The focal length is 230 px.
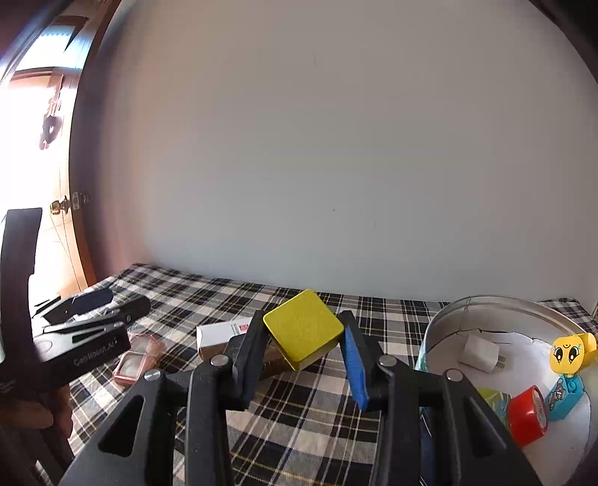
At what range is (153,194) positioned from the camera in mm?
450

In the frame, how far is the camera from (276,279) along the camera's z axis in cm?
41.3

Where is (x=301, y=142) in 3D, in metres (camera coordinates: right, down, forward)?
(0.001, -0.181, 0.332)

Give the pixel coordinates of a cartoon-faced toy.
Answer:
(570, 368)

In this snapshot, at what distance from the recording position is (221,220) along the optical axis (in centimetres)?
41.3

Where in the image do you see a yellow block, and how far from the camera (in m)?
(304, 329), 0.099 m

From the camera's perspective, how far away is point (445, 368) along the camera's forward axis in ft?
0.615

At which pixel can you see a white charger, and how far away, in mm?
[482, 352], 173 mm

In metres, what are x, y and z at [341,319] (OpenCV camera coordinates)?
(0.019, 0.030, 0.106)

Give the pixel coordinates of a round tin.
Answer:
(505,304)

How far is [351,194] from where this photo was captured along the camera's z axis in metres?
0.337

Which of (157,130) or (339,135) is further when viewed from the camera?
(157,130)

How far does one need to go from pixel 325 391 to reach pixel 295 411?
3.6cm

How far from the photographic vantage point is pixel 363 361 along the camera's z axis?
0.251ft

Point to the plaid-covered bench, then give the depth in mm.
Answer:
(299, 411), 168 mm

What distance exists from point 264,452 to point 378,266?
0.306 meters

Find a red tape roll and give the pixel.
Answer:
[529, 415]

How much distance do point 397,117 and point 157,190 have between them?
0.508 metres

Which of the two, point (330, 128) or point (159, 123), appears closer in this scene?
point (330, 128)

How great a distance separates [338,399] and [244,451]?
3.82 inches

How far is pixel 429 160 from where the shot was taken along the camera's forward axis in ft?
0.932

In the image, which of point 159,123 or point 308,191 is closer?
point 308,191

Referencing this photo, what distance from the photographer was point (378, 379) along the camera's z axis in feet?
0.229
